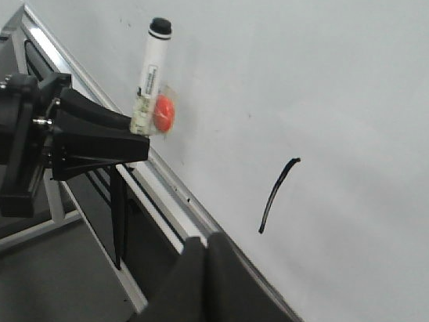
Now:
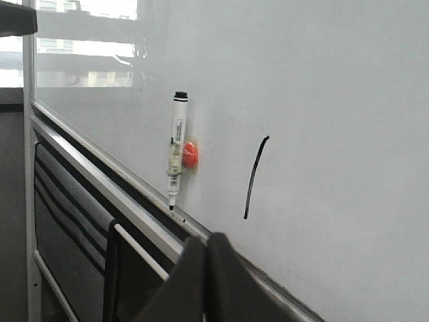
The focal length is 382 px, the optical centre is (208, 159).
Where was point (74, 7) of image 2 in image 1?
out of view
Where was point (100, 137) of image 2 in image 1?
[89, 64]
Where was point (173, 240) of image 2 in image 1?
[178, 210]
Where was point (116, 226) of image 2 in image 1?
[117, 166]
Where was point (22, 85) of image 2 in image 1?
out of view
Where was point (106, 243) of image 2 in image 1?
[109, 179]
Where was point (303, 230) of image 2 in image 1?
[334, 282]
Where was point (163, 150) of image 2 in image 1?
hidden
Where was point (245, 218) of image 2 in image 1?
[260, 232]
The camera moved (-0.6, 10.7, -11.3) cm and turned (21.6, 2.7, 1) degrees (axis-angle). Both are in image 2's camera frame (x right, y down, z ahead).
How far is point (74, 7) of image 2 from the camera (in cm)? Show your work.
Same point in image 1: out of view, so can't triangulate
Depth ≈ 63.8 cm
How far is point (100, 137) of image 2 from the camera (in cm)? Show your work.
Same point in image 1: (89, 64)
Lens distortion: small
With the camera's turn undone = (89, 64) rotated by (-21.6, -2.7, -1) degrees = (71, 212)
Disparity in y = 212 − 137 = 75 px
Pixels from centre = 212 − 159 = 53 px
Depth = (focal length × move down − pixels from centre × move ahead) ÷ disparity = (382 × 10.7 − 53 × (-11.3)) ÷ 75 = (4087.4 − (-598.9)) ÷ 75 = 4686.3 ÷ 75 = 62.5 cm
